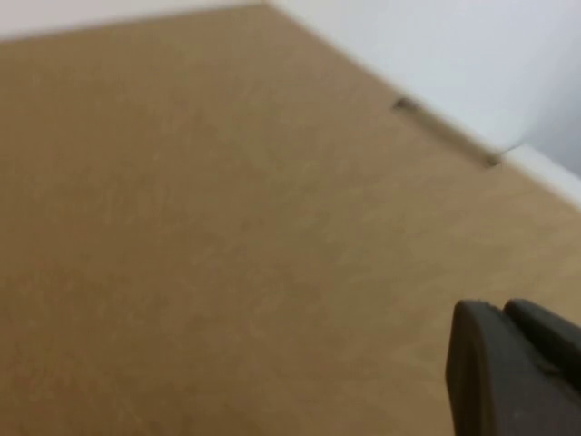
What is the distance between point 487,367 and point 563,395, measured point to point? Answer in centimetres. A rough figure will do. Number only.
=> 1
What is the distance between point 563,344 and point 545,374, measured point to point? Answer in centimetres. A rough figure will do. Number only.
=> 1
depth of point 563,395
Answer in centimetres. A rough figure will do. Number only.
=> 8
